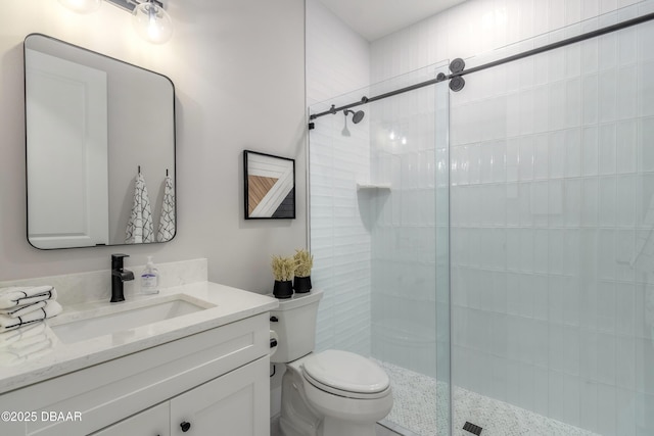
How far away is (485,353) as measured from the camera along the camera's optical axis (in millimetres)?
1949

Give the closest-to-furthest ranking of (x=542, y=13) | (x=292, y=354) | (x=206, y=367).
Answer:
(x=206, y=367) < (x=292, y=354) < (x=542, y=13)

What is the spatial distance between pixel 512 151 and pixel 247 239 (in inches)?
65.4

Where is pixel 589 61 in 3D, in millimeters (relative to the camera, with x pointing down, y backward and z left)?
(-826, -1651, -1384)

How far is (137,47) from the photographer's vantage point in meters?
1.33

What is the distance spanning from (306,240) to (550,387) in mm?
1679

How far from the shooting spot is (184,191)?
4.87ft

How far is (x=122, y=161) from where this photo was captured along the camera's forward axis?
128cm

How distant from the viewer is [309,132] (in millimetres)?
2146

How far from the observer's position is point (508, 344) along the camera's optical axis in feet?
6.29

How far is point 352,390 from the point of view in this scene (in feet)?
4.33

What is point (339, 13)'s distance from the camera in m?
2.36

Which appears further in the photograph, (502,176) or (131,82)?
(502,176)

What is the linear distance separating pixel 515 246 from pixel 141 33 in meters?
2.20

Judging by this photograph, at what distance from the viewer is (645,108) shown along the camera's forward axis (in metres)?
1.44

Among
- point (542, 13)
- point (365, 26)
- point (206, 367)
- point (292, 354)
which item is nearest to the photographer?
point (206, 367)

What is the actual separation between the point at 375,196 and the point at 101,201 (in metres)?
1.52

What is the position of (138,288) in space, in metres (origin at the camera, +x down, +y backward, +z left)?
(0.29, -1.30, 0.79)

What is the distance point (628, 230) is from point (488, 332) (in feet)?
3.00

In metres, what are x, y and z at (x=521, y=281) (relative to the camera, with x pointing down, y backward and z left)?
(0.38, -1.88, -1.17)

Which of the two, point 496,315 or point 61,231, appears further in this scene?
point 496,315

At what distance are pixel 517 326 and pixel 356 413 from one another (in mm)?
1205

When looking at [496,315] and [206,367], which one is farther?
[496,315]
